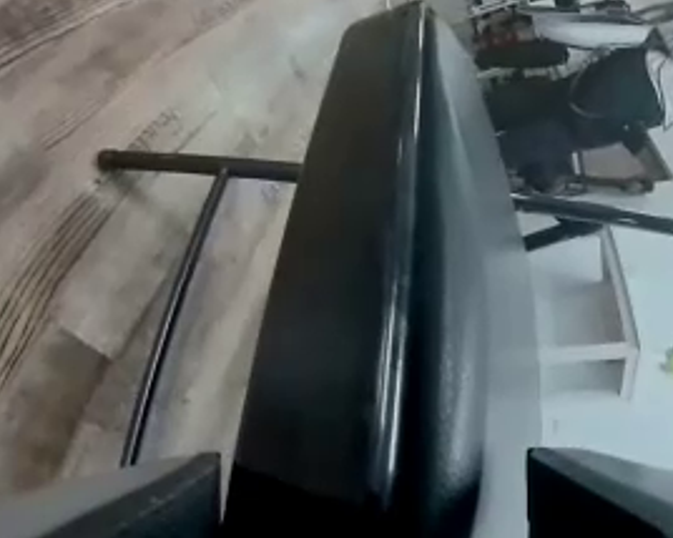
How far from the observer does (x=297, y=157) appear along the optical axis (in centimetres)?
77.1

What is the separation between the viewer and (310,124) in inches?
32.60

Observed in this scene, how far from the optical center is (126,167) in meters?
0.436

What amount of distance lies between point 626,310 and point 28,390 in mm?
1974

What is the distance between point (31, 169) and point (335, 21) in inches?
37.28

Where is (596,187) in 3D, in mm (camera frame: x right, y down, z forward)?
(2006, -648, 2512)

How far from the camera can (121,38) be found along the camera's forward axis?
455mm

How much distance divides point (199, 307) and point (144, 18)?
17.38 inches

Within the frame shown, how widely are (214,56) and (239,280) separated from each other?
0.391m

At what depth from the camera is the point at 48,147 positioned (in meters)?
0.374

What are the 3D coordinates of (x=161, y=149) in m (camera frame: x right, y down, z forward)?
(-0.248, -0.168, 0.506)

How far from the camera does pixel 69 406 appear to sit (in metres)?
0.361

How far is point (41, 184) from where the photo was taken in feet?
1.199

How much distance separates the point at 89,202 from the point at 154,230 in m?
0.094

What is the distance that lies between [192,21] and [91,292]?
0.471 m

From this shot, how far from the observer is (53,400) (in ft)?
1.144

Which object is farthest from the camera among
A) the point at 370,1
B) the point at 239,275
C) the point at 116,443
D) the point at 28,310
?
the point at 370,1

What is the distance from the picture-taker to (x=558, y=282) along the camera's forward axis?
2358mm

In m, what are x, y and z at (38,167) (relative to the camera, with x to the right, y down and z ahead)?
(-0.333, -0.112, 0.364)

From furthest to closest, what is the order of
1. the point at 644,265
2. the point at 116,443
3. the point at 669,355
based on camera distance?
the point at 644,265, the point at 669,355, the point at 116,443

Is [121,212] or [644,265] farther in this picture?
[644,265]

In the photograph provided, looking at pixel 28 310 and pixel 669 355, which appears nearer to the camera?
pixel 28 310

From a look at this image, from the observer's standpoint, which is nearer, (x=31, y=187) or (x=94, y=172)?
(x=31, y=187)
